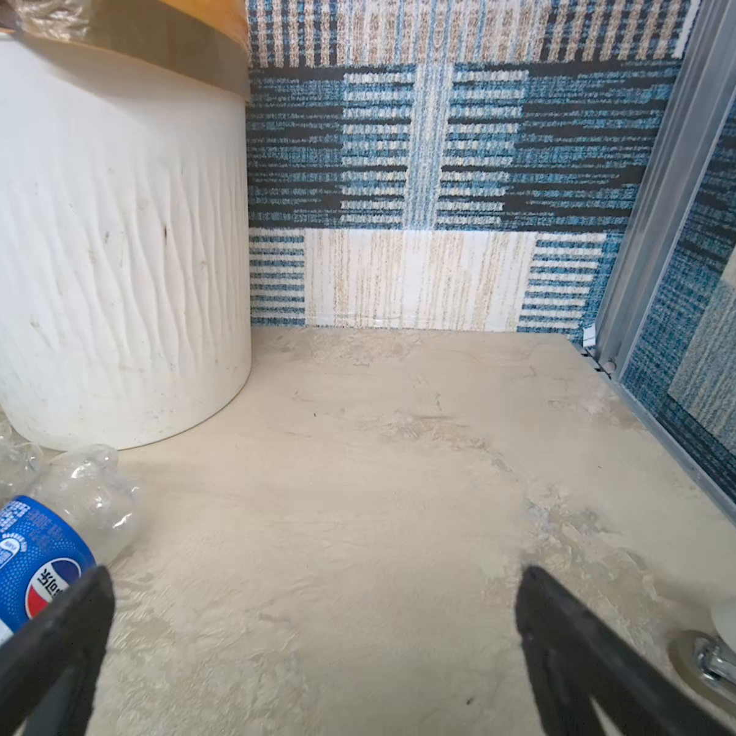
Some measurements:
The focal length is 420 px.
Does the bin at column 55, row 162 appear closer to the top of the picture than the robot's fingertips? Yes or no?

yes

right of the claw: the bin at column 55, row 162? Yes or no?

no

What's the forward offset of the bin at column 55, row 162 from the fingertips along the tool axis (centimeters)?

~18.0 cm

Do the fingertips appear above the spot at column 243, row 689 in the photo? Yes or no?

yes

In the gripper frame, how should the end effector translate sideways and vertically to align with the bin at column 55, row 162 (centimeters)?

13.5 cm left, 7.8 cm up

